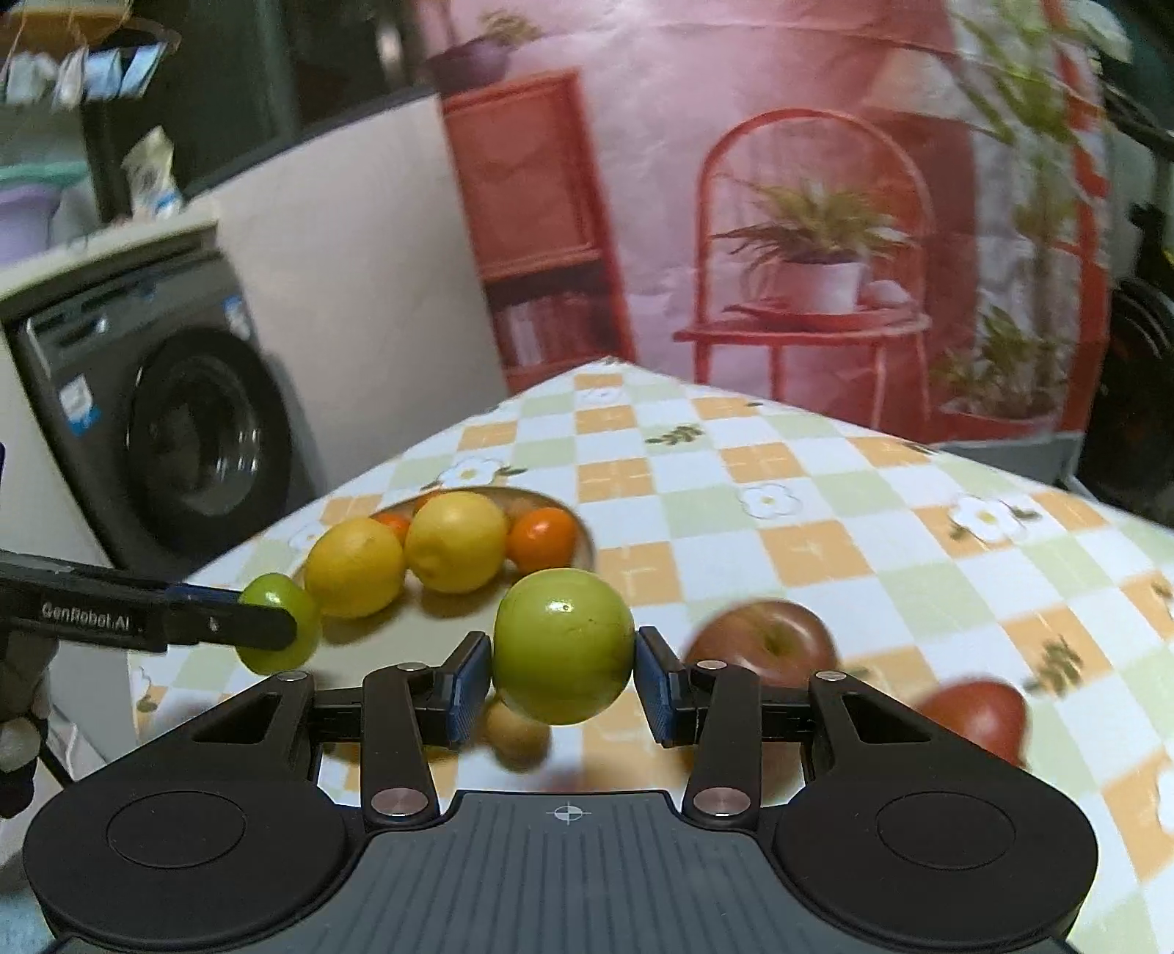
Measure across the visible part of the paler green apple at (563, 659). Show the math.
Physical span ≈ 4.0 cm
Opposite edges: (563, 569), (563, 724)
Span in pixels = 724 - 569 = 155 px
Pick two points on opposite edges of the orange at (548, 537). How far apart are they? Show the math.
Physical span ≈ 3.9 cm
Opposite edges: (507, 545), (577, 533)
Span in pixels = √((577 - 507)² + (545 - 533)²) = 71 px
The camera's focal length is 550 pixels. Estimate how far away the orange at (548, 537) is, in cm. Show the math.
Distance = focal length × physical span / span in pixels = 550 × 3.9 / 71 = 30.2 cm
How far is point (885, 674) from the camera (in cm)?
21.3
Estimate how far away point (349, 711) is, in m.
0.086
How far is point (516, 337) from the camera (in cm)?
82.3
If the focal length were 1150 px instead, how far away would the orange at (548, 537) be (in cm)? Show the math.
Distance = focal length × physical span / span in pixels = 1150 × 3.9 / 71 = 63.2 cm
